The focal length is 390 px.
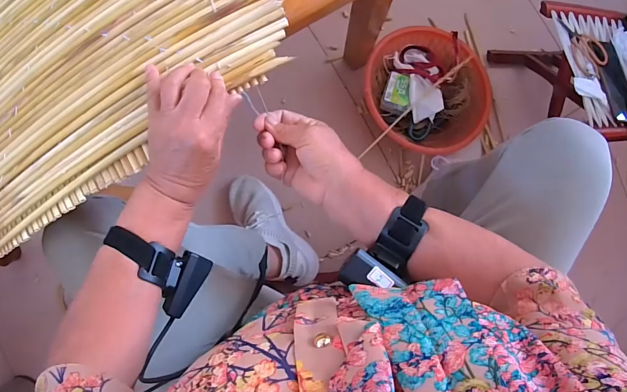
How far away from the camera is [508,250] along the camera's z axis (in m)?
0.317

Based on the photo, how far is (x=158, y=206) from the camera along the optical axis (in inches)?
13.34

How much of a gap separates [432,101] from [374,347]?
0.658 m

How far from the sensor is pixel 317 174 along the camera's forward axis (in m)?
0.386

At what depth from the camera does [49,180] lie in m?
0.364

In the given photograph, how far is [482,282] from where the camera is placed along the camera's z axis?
0.315 meters

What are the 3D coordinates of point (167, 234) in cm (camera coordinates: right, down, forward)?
(-13.4, 3.6, 34.5)

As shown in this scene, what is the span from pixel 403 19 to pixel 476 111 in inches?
11.47

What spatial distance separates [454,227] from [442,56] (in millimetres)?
580

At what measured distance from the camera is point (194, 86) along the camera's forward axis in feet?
1.051

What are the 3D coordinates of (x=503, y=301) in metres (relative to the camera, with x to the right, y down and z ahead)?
(0.167, 0.091, 0.307)

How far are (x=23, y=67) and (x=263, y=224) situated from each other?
0.497m

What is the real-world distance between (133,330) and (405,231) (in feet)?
0.837

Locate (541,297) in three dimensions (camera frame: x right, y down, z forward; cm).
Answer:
(19.0, 8.3, 27.9)

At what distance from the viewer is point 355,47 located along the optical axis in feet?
2.416

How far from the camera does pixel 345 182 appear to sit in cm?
37.5

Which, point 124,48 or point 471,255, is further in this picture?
point 124,48

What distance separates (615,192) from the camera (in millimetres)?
822

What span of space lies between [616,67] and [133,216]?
0.841 meters
